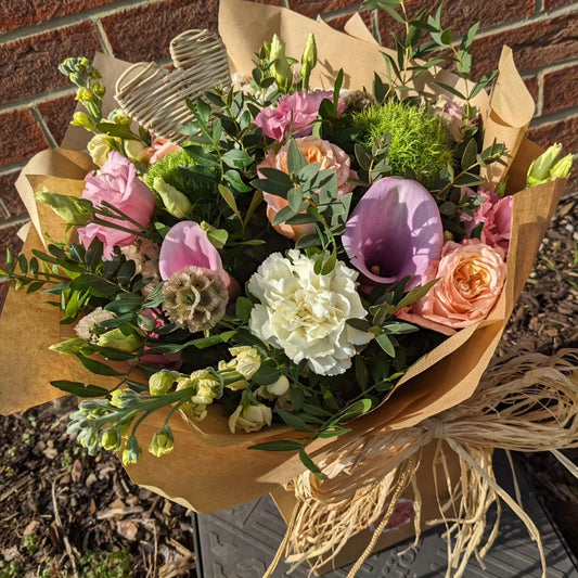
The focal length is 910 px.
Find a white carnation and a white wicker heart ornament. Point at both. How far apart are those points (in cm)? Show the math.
White carnation: at (307, 311), depth ≈ 50.7 cm
White wicker heart ornament: at (175, 85), depth ≈ 59.9 cm
Offset in the image plane ≈ 17.0 cm
Depth offset = 59.9 - 50.7 = 9.2 cm
Total distance = √(offset in the image plane² + depth offset²) = √(17.0² + 9.2²) = 19.3 cm
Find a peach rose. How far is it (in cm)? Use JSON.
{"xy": [460, 287], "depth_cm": 51.2}
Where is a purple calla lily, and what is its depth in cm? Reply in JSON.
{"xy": [394, 232], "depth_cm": 53.6}
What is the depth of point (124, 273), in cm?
54.1
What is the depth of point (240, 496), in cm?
54.3
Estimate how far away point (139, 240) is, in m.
0.564
